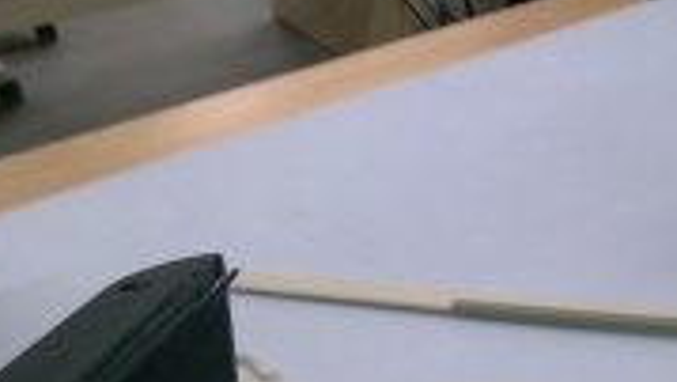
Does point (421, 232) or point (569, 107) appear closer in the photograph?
point (421, 232)

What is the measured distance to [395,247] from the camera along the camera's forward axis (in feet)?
1.330

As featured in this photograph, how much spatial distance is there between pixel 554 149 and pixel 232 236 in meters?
0.190

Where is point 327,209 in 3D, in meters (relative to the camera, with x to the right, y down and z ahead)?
(-0.004, 0.010, 0.438)

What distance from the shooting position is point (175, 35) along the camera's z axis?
220.7 cm

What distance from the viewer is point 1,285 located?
0.407 meters

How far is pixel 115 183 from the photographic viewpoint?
475 millimetres

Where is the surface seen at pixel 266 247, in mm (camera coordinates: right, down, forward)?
(-33, 28, 415)

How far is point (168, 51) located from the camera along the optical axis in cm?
213.2

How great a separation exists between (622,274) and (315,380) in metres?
0.152

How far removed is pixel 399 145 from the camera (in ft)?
1.604

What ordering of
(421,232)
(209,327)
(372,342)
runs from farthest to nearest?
(421,232) → (372,342) → (209,327)

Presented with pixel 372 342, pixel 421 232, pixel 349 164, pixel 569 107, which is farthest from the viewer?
pixel 569 107

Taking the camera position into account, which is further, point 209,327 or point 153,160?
point 153,160

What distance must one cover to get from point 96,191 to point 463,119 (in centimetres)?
21.3

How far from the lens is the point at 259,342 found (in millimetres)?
357

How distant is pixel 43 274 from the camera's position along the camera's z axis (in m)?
0.412

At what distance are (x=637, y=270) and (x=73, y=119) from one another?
5.405 ft

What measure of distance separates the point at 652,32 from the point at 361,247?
13.71 inches

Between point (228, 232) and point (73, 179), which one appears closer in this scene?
point (228, 232)

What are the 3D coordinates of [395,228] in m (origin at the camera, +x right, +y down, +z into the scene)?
(0.030, 0.019, 0.418)

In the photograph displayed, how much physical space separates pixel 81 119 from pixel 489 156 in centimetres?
152.2

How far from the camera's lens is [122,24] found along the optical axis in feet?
7.550
